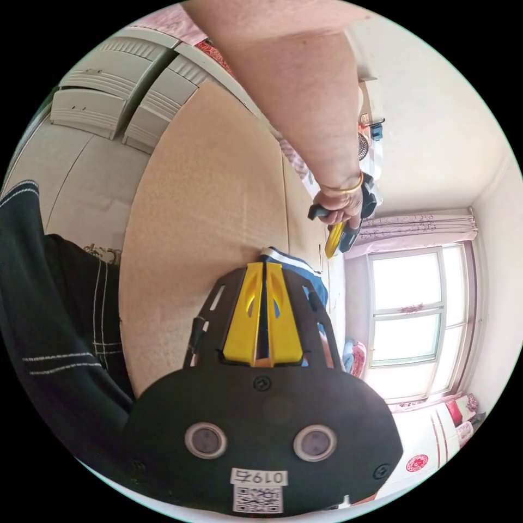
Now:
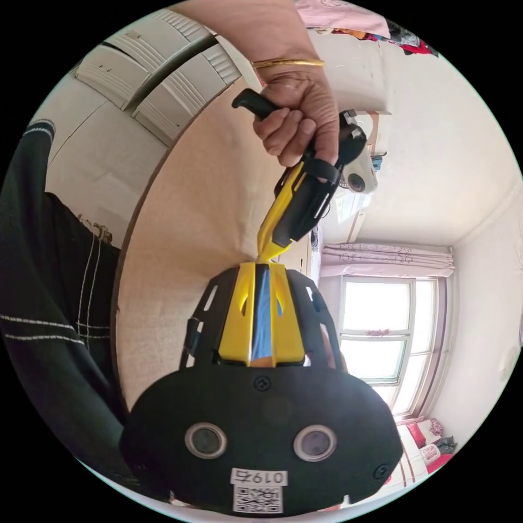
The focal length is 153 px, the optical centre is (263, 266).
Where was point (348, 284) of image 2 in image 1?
[375, 262]
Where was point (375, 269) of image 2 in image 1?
[399, 242]
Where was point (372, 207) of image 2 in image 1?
[384, 178]
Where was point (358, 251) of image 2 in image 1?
[379, 227]
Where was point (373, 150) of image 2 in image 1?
[370, 118]
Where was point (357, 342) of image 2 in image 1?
[392, 322]
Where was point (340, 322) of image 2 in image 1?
[372, 303]
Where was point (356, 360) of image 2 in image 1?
[391, 341]
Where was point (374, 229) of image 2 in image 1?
[391, 200]
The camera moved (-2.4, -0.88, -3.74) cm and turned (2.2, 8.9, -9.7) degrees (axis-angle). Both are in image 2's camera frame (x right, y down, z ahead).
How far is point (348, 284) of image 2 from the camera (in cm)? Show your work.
Same point in image 1: (375, 262)
Lens distortion: too large to triangulate
Estimated depth ≈ 462.9 cm
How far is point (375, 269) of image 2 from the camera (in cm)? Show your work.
Same point in image 1: (399, 242)
Lens distortion: too large to triangulate
Estimated depth ≈ 396.2 cm
